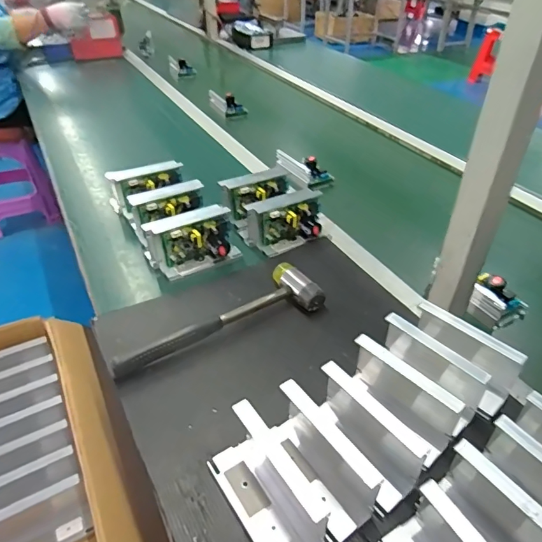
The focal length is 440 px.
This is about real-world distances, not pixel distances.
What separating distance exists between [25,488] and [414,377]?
562mm

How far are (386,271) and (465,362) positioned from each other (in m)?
0.273

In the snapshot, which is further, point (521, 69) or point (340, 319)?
point (340, 319)

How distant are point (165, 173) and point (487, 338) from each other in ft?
2.065

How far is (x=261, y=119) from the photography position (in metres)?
2.224

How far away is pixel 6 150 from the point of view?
6.378ft

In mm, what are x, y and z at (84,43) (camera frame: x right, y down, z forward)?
(-708, -866, 1727)

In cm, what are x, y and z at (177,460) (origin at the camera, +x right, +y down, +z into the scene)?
(-9.6, 19.6, 45.5)

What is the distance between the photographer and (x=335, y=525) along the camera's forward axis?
39.7 centimetres

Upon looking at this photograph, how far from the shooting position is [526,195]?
92.7 centimetres

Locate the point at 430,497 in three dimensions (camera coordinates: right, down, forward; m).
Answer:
(0.132, 0.187, 0.353)

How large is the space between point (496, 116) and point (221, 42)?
190.7cm

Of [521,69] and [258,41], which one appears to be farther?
[258,41]

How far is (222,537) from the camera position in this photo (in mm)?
400

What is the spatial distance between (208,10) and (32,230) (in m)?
1.309

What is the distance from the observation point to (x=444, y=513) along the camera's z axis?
34.3 centimetres

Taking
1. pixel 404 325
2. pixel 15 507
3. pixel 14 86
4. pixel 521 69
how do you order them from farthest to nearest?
pixel 14 86, pixel 15 507, pixel 404 325, pixel 521 69

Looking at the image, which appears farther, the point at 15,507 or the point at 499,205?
the point at 15,507

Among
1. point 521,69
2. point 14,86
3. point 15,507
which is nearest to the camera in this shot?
point 521,69

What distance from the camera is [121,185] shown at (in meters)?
0.832

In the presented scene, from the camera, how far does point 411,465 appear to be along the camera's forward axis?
0.422 m

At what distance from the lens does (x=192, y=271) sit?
2.338 ft

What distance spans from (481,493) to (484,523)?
1.04 inches
